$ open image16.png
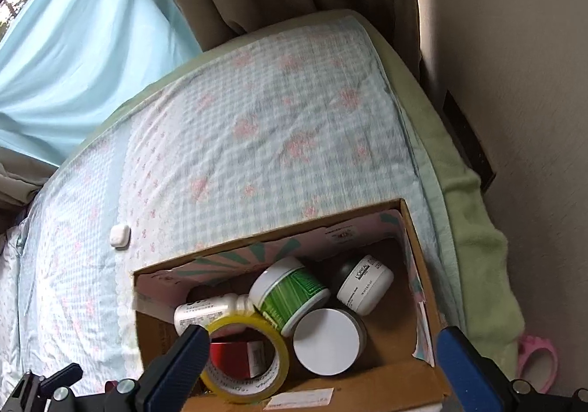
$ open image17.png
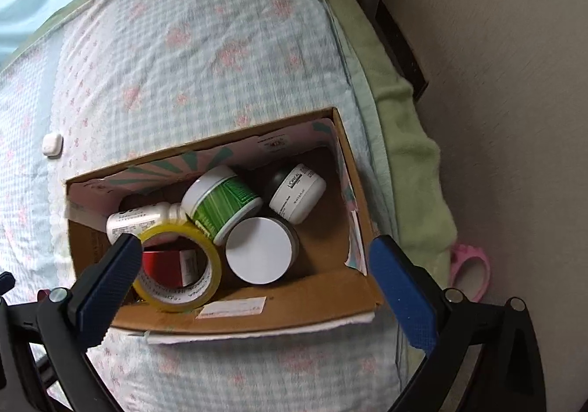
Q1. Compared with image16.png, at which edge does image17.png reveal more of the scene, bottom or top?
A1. Bottom

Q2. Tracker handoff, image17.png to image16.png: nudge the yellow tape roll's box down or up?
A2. Down

